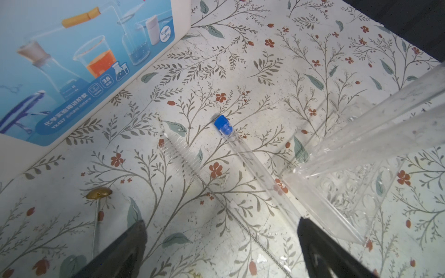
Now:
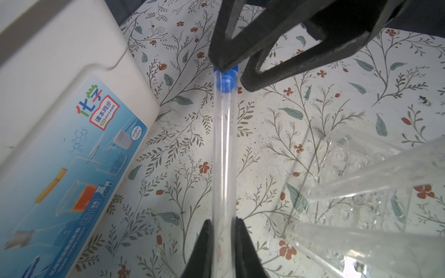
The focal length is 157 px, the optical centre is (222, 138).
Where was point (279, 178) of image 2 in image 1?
[289, 130]
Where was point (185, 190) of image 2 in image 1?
[198, 110]
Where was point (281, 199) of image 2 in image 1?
[286, 146]
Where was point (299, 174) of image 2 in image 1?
[307, 132]
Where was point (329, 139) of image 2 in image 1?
[341, 114]
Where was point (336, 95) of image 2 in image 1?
[356, 82]
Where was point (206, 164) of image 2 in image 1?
[223, 95]
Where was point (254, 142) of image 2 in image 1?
[273, 93]
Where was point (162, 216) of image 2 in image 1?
[169, 124]
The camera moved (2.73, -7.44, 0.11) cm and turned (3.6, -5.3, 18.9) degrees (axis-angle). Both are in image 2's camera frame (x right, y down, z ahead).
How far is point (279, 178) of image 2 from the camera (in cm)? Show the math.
Same point in image 1: (289, 130)
Lens distortion: small
Corrected for the turn = (289, 130) rotated by (-3.6, 5.3, -18.9) degrees = (301, 115)
Parallax in y = 115 - 178 = -63 px
Pixels from centre = 115 - 138 = -23 px
Depth = (focal length · move down - pixels from centre · move ahead) / parallax = (157 · (-7.44) - (-23) · 0.11) / (-63) = (-1168.08 - (-2.53)) / (-63) = -1165.55 / (-63) = 18.5 cm
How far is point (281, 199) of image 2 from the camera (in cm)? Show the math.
Same point in image 1: (286, 146)
Lens distortion: small, but non-square pixels can throw off triangulation
Estimated depth ≈ 18.5 cm
